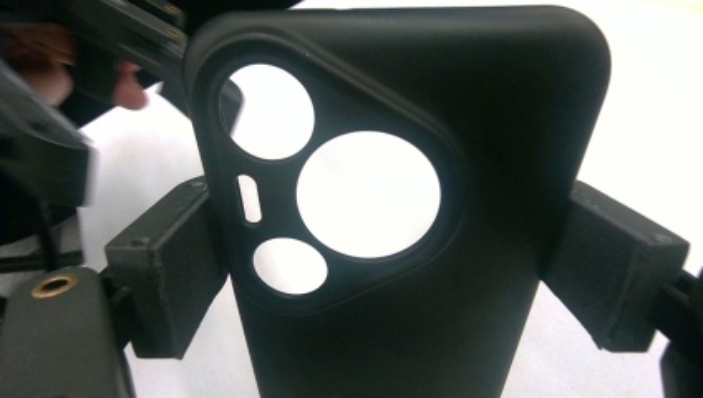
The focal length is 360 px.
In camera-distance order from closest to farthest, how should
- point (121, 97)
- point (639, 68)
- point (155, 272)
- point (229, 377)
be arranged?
point (155, 272), point (121, 97), point (229, 377), point (639, 68)

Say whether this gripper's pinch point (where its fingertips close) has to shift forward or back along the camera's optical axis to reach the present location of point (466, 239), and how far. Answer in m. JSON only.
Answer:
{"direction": "back", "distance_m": 0.030}

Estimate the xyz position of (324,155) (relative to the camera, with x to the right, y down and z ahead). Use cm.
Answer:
(-2.1, -3.5, 29.0)

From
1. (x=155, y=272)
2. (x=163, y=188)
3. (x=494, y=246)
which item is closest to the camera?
(x=155, y=272)

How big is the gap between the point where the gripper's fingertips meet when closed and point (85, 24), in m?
0.137

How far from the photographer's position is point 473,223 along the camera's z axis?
0.081 metres

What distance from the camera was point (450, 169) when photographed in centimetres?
7.7

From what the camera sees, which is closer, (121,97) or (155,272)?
(155,272)

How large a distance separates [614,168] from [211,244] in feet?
0.787

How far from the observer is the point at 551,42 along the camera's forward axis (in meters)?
0.066

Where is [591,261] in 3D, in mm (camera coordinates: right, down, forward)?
(49, 13, 73)

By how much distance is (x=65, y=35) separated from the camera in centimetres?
14.9

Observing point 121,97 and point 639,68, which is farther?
point 639,68

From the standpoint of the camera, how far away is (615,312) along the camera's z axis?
67 mm

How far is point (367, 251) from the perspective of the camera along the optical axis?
0.752ft

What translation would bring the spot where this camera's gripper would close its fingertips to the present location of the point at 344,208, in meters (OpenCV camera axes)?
(-0.014, 0.000, 0.141)

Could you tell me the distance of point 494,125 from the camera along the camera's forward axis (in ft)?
0.236

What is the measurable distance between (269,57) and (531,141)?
0.180 feet

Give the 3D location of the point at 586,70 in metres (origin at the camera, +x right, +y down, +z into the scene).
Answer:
(0.045, -0.024, 0.068)

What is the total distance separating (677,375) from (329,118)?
3.00 inches

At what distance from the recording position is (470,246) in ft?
0.272

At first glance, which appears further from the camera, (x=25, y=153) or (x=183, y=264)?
(x=25, y=153)

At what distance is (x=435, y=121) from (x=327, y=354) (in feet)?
0.212

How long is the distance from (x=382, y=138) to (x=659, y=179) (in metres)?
0.176

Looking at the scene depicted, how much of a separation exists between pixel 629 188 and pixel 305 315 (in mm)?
215

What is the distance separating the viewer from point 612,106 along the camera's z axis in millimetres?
247

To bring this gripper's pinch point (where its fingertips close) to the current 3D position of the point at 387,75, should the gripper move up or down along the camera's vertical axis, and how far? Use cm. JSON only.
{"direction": "up", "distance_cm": 3.0}
